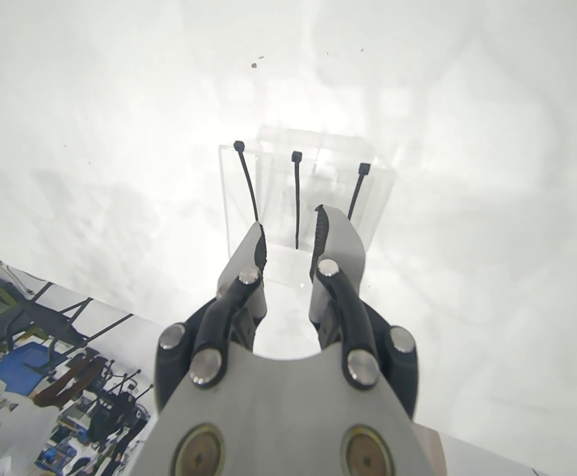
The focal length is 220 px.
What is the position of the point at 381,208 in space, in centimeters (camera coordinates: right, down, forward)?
(6.3, -1.4, 14.6)

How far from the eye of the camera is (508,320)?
0.167 metres

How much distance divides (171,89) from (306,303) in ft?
0.714

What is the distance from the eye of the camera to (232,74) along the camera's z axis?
0.125 m

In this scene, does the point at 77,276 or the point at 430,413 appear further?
the point at 77,276

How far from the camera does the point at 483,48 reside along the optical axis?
0.093 metres

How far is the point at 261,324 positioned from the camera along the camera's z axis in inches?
10.28

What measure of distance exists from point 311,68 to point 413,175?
8.8cm

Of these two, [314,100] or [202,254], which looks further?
[202,254]

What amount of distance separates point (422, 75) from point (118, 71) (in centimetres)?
19.7

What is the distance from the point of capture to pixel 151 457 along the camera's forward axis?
42 mm

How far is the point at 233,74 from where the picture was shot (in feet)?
0.408

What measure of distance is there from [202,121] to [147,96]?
0.046 meters

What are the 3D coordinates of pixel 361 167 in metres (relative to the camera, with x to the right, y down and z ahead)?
(0.030, -0.026, 0.089)

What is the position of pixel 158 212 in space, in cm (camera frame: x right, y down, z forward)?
(-13.7, -1.6, 20.6)

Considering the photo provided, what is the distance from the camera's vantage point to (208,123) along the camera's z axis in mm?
144

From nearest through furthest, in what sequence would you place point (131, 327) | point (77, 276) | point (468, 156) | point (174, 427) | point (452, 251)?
point (174, 427) < point (468, 156) < point (452, 251) < point (77, 276) < point (131, 327)

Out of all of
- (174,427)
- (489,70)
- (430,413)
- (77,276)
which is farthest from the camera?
(77,276)

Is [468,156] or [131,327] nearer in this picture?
[468,156]

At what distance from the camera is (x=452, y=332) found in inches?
7.40

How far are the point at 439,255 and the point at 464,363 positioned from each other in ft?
0.461

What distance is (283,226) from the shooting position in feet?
0.577

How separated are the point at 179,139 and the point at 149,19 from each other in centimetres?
6.8
